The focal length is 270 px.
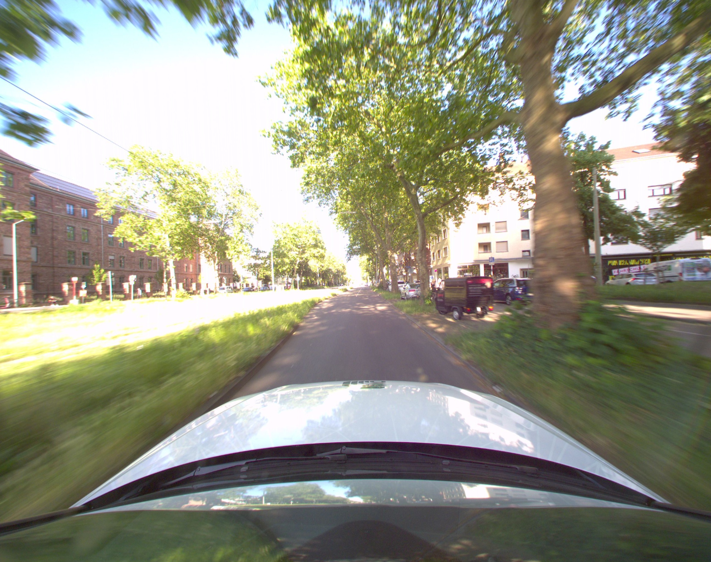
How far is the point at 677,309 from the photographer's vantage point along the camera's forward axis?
10.4m

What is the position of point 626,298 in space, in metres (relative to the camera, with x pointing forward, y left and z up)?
(14.40, -14.43, -1.03)

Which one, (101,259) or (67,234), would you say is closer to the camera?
(67,234)

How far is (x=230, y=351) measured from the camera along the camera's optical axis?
445cm

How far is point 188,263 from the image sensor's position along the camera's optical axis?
68621 mm

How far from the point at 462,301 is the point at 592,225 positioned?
21.7 meters

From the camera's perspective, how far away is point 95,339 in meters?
7.46

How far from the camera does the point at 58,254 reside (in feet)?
129

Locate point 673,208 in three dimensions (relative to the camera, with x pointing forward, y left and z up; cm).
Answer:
(1163, -1368, 308)

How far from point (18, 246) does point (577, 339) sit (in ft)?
165

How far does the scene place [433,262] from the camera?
5127 cm

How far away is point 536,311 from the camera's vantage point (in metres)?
4.54

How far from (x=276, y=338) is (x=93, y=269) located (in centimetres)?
4907

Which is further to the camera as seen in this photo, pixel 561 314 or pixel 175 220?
pixel 175 220

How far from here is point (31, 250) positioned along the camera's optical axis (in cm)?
3182

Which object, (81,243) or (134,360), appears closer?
(134,360)

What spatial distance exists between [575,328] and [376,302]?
1680cm

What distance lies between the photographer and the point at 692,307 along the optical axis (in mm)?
10543

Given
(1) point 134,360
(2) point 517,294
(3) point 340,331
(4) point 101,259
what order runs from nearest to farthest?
(1) point 134,360 → (2) point 517,294 → (3) point 340,331 → (4) point 101,259

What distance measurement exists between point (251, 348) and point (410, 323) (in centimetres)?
601

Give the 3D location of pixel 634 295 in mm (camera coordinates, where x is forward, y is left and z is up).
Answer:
(14108, -14508, -816)

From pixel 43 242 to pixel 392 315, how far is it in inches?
2102

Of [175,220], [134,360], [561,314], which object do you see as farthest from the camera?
[175,220]
